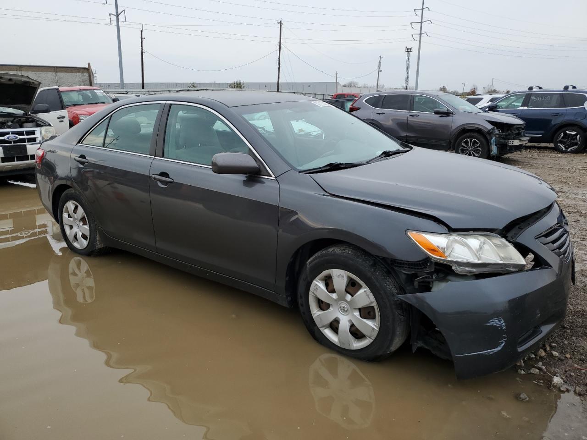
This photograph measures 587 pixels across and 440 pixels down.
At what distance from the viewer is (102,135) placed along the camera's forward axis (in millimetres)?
4406

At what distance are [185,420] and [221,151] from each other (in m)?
1.84

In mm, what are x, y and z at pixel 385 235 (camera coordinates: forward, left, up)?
(2639, -507, -87)

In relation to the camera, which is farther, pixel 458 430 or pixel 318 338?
pixel 318 338

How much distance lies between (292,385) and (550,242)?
1701 millimetres

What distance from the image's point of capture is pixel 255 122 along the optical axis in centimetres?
346

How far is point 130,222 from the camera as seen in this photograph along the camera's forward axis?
160 inches

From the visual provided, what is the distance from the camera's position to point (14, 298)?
396 centimetres

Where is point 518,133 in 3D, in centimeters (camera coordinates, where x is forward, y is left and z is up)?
(1062, -500, 192)

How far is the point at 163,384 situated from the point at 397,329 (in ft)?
4.57

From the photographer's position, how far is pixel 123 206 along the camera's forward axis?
160 inches

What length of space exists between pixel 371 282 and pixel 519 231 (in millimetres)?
872

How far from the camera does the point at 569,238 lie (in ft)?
9.78

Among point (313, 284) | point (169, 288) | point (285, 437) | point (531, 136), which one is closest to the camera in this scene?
point (285, 437)

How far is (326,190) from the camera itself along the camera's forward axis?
2953 millimetres

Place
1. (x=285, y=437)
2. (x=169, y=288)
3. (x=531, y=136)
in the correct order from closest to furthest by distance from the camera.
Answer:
(x=285, y=437) → (x=169, y=288) → (x=531, y=136)

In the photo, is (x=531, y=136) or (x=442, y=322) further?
(x=531, y=136)

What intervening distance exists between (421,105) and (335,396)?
9.49 m

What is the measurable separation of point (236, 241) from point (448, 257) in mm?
1469

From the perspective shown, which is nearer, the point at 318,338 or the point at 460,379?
the point at 460,379

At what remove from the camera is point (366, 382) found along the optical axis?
9.16 ft

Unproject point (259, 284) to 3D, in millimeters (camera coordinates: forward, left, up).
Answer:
(3299, 232, -447)

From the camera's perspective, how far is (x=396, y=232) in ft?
8.59
